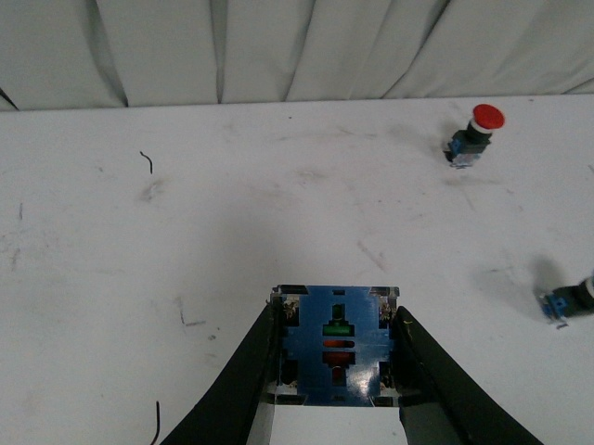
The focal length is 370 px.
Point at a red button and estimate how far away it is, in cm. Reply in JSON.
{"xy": [489, 118], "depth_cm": 41.8}
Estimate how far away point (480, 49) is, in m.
0.45
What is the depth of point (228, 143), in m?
0.44
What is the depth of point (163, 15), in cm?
33.6
